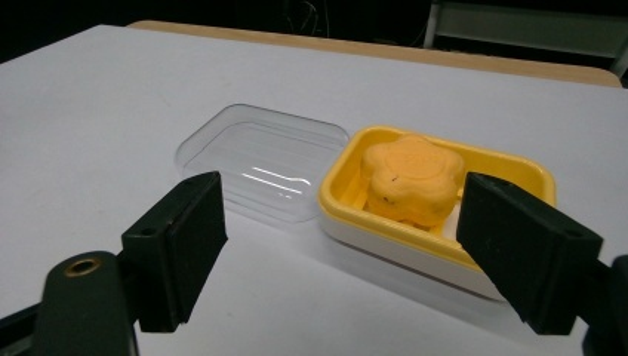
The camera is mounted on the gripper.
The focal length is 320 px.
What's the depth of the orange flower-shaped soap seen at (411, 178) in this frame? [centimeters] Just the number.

18.6

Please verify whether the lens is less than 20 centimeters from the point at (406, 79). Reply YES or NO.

NO

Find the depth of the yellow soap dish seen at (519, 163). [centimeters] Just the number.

20.5

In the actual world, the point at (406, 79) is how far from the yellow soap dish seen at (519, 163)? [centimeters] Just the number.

19.1

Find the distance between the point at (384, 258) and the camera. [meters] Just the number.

0.201

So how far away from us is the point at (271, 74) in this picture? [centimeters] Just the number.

39.1

